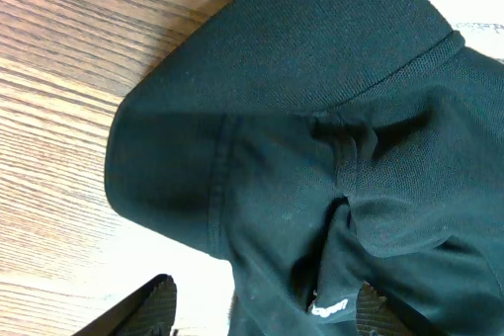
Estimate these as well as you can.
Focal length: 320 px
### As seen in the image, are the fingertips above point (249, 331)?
Yes.

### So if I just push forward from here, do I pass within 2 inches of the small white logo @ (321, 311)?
no

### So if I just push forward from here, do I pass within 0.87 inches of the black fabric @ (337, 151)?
no

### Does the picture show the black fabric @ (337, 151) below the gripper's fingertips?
No.

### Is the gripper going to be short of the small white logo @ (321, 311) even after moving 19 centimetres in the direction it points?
no

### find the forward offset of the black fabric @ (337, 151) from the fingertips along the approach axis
9.0 centimetres along the approach axis.

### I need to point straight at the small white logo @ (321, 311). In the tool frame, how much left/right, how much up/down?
You'd move 3.6 centimetres right and 10.5 centimetres down.

